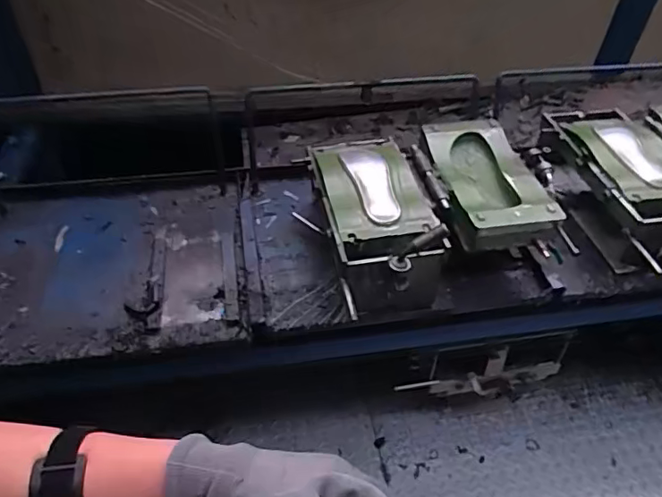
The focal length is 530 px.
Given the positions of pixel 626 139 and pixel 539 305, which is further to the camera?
pixel 626 139

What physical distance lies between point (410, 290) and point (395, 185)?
0.205 meters

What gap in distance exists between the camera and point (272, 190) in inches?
50.19

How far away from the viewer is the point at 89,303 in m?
1.035

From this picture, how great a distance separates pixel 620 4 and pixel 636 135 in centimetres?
96.6

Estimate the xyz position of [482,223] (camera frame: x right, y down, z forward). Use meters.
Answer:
(0.276, -0.046, 0.960)

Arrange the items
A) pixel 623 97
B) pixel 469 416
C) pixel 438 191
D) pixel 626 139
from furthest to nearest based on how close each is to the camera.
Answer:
pixel 623 97 → pixel 469 416 → pixel 626 139 → pixel 438 191

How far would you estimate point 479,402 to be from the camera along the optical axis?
5.263 ft

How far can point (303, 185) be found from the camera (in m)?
1.285

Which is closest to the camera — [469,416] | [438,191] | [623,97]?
[438,191]

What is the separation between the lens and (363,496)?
384mm

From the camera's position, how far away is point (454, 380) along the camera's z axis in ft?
4.603

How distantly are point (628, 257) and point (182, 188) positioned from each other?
3.275 feet

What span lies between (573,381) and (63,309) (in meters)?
1.492

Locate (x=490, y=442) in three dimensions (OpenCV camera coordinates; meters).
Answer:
(0.463, 0.561, 1.526)

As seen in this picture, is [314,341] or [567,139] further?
[567,139]

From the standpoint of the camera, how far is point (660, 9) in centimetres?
185.7

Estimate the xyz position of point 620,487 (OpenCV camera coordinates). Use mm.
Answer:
(797, 659, 1451)

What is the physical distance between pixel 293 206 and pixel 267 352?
361 millimetres

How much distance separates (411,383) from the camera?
1463 millimetres

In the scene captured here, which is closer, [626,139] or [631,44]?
[626,139]

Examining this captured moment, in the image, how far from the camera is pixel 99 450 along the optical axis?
0.394m

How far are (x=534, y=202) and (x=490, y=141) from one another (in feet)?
0.583
